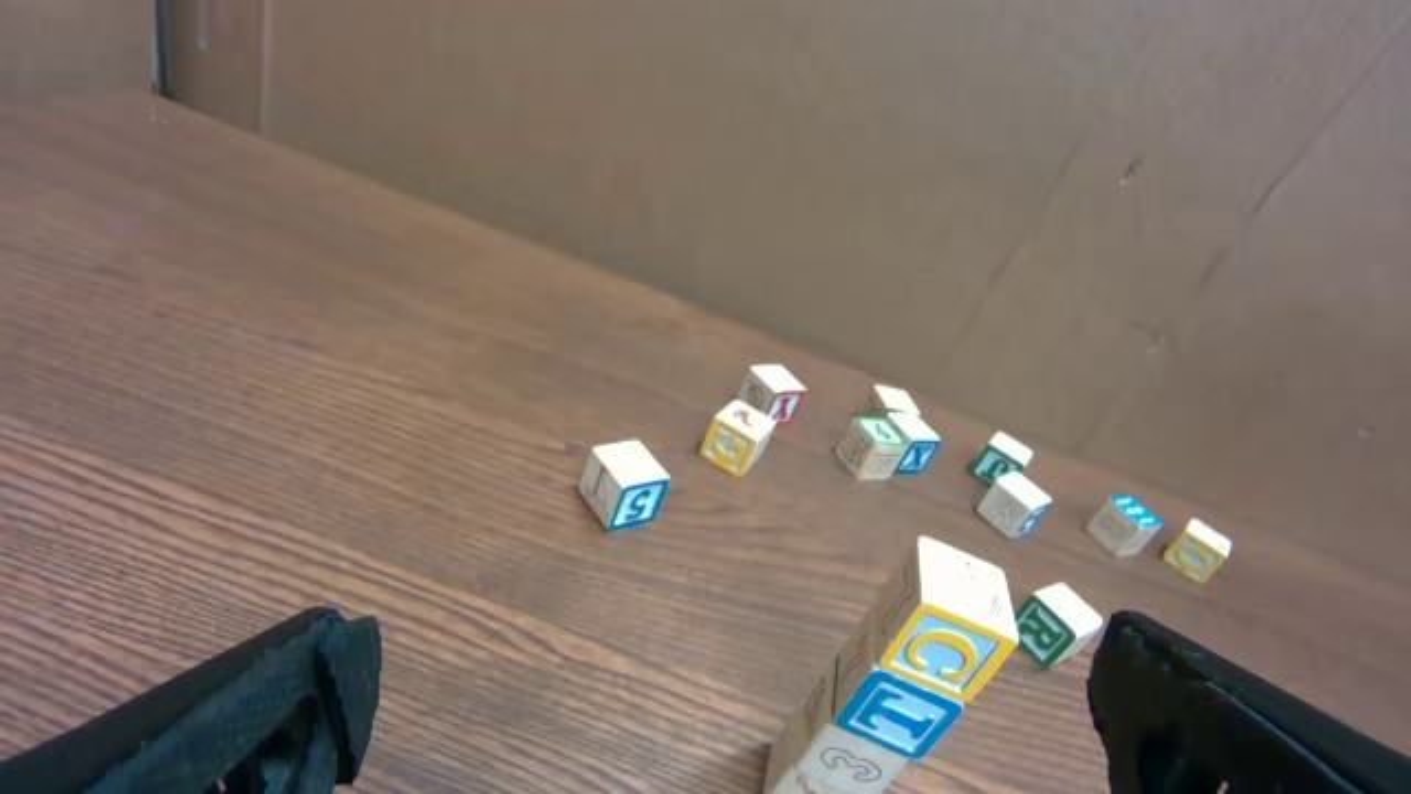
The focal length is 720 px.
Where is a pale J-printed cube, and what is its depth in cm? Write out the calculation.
Position in the image: (625, 484)
Edges: (593, 449), (653, 519)
Span in pixels = √((653 - 593)² + (519 - 449)²) = 92 px
Physical span ≈ 4.7 cm
Distance from the camera = focal length · physical span / span in pixels = 720 · 4.7 / 92 = 36.8 cm
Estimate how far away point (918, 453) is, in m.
0.50
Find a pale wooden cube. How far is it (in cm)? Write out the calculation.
Position in the image: (1017, 503)
Edges: (993, 488), (1036, 522)
Span in pixels = √((1036 - 993)² + (522 - 488)²) = 55 px
Physical span ≈ 3.4 cm
Distance from the camera = focal length · physical span / span in pixels = 720 · 3.4 / 55 = 44.5 cm
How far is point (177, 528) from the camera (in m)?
0.27
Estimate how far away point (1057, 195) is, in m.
0.55
